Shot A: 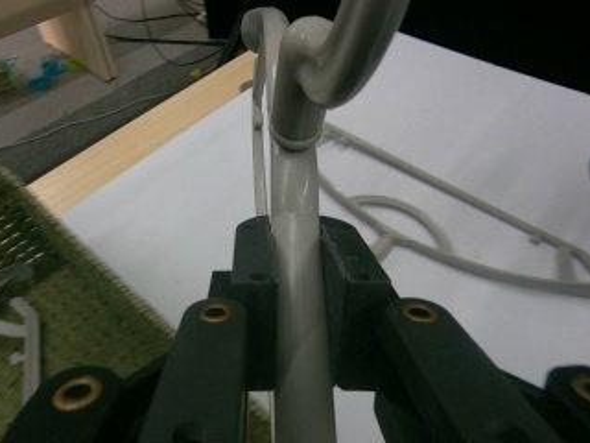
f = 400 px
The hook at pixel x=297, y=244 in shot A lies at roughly 10.2 cm from the camera.
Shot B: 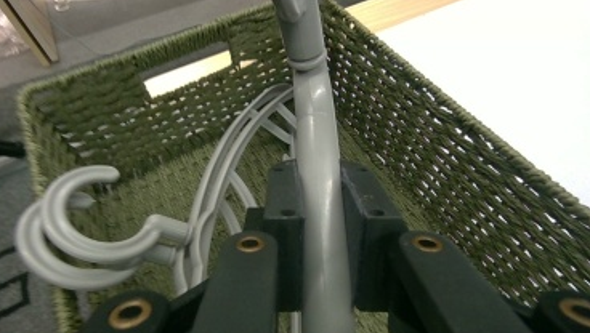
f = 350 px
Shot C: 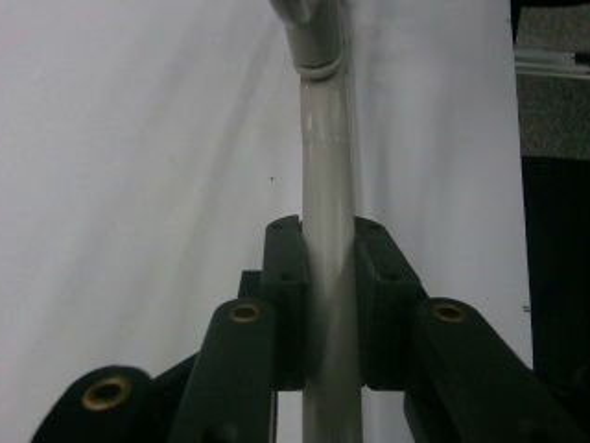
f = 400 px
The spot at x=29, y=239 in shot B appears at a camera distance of 17.1 cm.
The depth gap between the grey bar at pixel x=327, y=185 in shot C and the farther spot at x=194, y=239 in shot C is 10.5 cm.
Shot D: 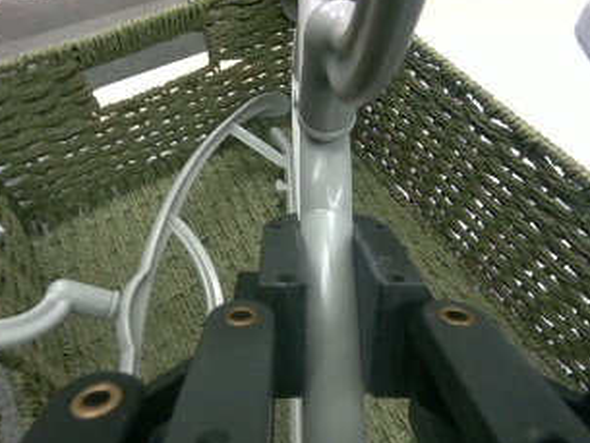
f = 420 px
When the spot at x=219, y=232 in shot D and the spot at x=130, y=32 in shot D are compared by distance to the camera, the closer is the spot at x=130, y=32 in shot D.
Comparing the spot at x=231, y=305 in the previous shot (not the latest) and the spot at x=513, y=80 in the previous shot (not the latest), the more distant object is the spot at x=513, y=80 in the previous shot (not the latest).
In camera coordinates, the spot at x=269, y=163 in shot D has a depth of 33.4 cm.
